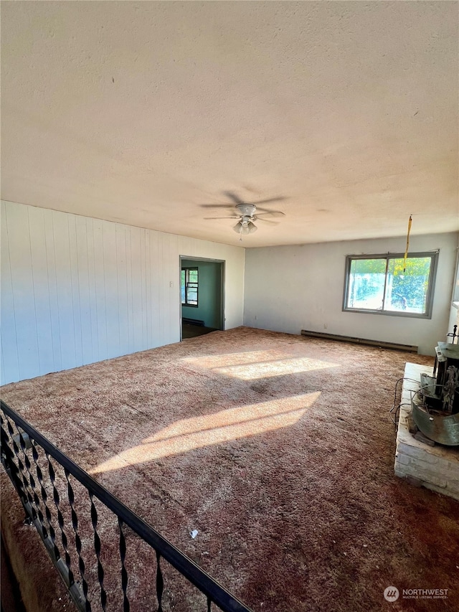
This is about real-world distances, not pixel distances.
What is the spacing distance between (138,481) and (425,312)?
5714mm

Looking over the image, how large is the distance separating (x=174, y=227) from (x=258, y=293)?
135 inches

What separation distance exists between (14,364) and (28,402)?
87 cm

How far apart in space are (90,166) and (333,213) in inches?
116

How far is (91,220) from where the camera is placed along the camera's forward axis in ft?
13.6

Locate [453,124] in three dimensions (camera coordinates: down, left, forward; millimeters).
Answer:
(-1066, -1316, 1483)

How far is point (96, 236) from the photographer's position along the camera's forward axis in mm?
4242

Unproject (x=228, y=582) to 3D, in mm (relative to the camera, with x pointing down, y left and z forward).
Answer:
(1354, 5, 1235)

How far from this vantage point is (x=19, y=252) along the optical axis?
3412mm

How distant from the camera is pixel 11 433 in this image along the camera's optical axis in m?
1.49

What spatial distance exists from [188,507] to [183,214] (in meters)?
3.34

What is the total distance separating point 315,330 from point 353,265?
182 cm

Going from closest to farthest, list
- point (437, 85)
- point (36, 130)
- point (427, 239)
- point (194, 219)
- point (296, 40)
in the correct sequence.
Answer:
1. point (296, 40)
2. point (437, 85)
3. point (36, 130)
4. point (194, 219)
5. point (427, 239)

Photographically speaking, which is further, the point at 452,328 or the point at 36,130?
the point at 452,328

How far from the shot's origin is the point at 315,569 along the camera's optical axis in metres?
1.31

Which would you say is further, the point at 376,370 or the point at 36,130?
the point at 376,370

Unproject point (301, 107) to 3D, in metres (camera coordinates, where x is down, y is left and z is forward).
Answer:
(-1.07, -0.39, 1.37)

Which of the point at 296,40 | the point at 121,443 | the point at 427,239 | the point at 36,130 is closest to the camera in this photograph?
the point at 296,40

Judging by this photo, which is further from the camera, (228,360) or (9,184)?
(228,360)

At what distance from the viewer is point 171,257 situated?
5535 millimetres

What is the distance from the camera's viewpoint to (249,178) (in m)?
2.33

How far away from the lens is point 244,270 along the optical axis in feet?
25.1

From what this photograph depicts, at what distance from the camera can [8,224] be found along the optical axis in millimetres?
3311
